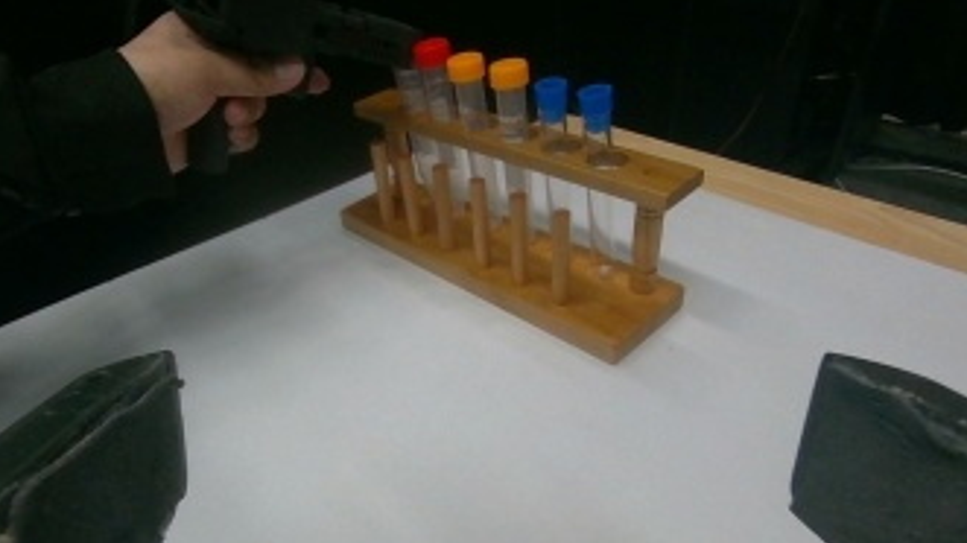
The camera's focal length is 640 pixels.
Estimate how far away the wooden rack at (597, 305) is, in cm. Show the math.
True size ≈ 10.5 cm
Opposite edges: (493, 303), (537, 127)
Size in pixels = √((537 - 493)² + (303 - 127)²) = 181 px
Distance from the camera = focal length · true size / size in pixels = 640 · 10.5 / 181 = 37.1 cm
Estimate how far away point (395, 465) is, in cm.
29.8
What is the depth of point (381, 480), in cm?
29.3
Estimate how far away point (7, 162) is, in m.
0.293
